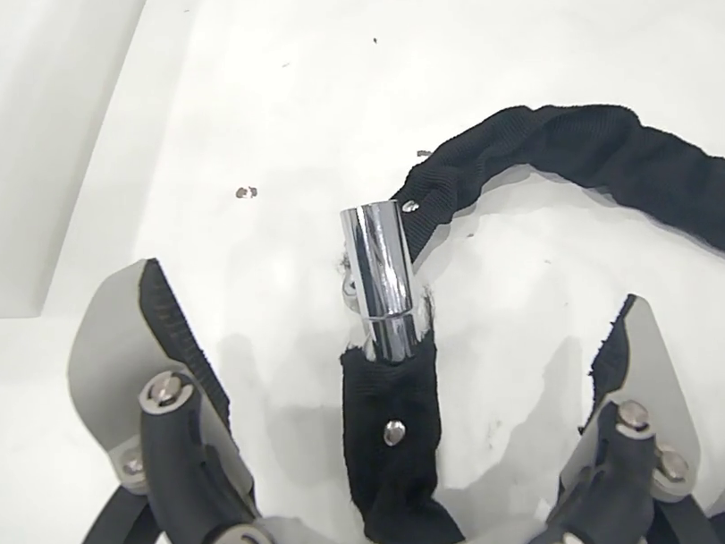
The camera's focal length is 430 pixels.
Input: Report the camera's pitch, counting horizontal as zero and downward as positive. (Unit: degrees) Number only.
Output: 65
